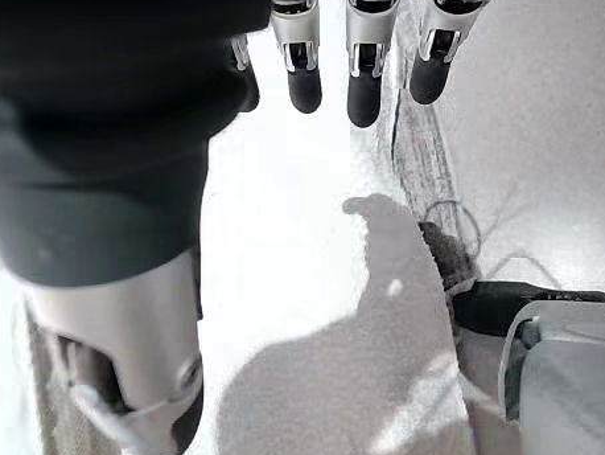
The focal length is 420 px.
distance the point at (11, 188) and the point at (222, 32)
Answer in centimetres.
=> I'd say 4.4 centimetres.
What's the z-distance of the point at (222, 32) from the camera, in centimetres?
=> 7.3 centimetres.
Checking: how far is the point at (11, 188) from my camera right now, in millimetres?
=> The depth is 69 millimetres.
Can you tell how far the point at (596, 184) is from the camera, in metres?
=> Roughly 0.554 metres from the viewpoint.
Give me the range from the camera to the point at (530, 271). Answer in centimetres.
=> Roughly 55.5 centimetres from the viewpoint.
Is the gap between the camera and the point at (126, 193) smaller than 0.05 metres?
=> No
